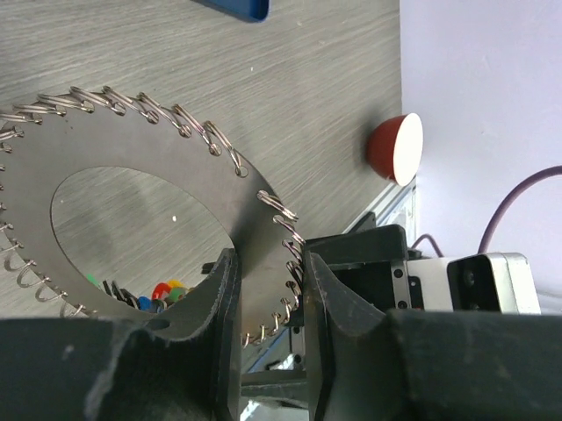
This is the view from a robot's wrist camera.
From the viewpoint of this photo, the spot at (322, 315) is 79 millimeters away.
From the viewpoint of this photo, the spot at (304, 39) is 409 millimeters away.
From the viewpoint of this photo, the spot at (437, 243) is 827 millimeters away.
